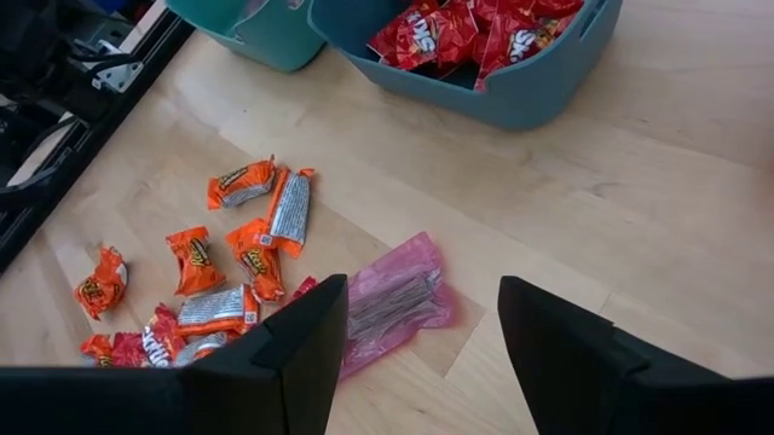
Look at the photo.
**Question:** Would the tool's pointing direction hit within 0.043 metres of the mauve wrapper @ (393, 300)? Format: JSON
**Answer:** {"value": false}

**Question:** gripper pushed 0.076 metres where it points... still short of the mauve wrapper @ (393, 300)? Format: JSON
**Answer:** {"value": true}

